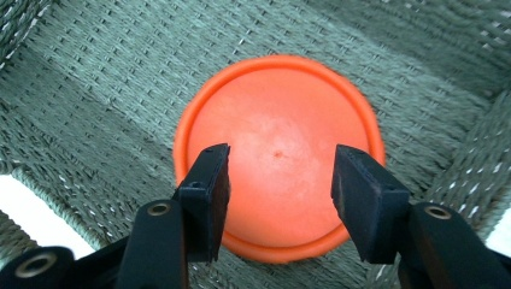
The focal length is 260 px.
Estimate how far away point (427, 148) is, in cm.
19.4
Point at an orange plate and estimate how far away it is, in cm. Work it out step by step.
Position in the image: (277, 106)
Edge pixels: (231, 250), (318, 63)
Span in pixels = √((318 - 231)² + (250 - 63)²) = 206 px
Real span ≈ 14.8 cm
Depth = focal length · real span / span in pixels = 260 · 14.8 / 206 = 18.7 cm
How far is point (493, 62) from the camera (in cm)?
19.0
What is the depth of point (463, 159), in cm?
17.5
